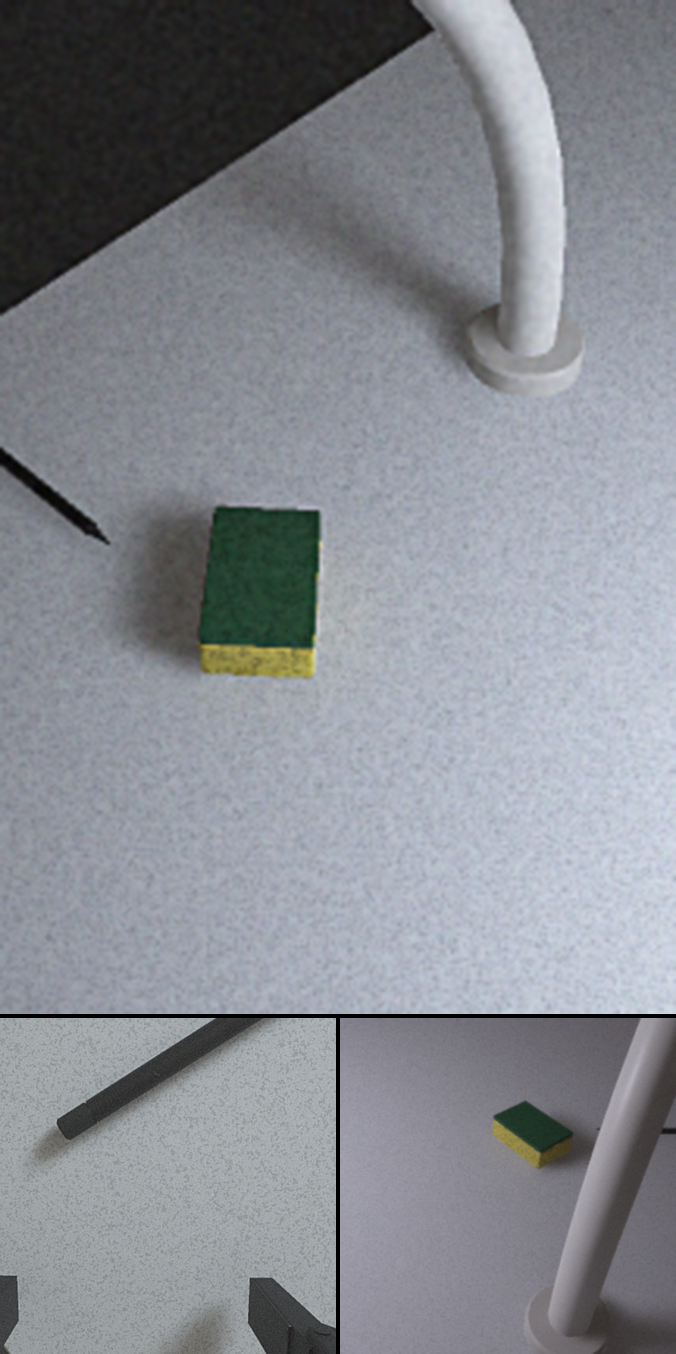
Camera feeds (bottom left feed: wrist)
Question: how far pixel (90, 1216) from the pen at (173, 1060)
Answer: 7.3 centimetres

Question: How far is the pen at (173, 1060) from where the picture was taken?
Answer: 15.1 centimetres

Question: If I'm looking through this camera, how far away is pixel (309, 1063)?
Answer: 16.7 centimetres

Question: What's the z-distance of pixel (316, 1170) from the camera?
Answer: 17.2 centimetres

